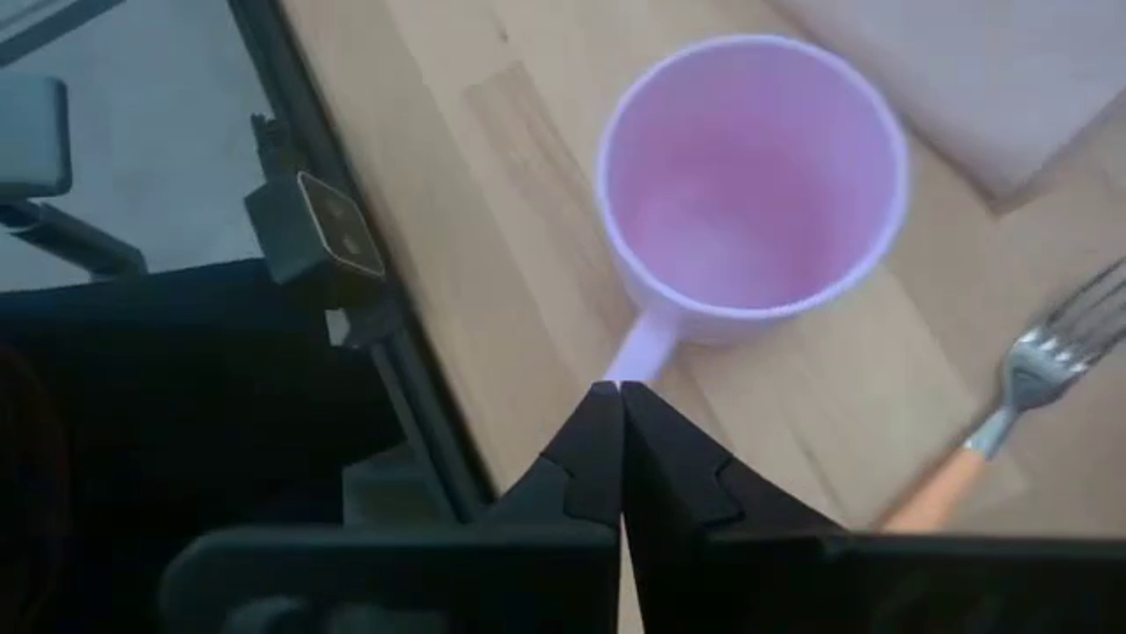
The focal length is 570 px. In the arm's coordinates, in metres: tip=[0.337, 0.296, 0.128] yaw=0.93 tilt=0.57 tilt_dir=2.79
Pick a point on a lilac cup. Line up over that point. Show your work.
Lilac cup: at (755, 184)
Spot straight below the gripper: (643, 417)
Gap right in the picture ~ 0.047 m
Gap up in the picture ~ 0.090 m
Picture right, in the arm's axes = (cos(yaw), sin(yaw)) = (cos(0.93), sin(0.93)) = (0.598, 0.802)
Picture up, in the arm's axes = (-sin(yaw), cos(yaw)) = (-0.802, 0.598)
Move = gap right * picture right + gap up * picture up = 0.047 * (0.598, 0.802) + 0.090 * (-0.802, 0.598) = (-0.044, 0.092) m
Target = tip + move = (0.337, 0.296) + (-0.044, 0.092) = (0.293, 0.388) m
Distance to move = sqrt((-0.044)**2 + 0.092**2) = 0.102 m
Lined up before moving (within 0.02 m)? 0.102 >= 0.02, so no
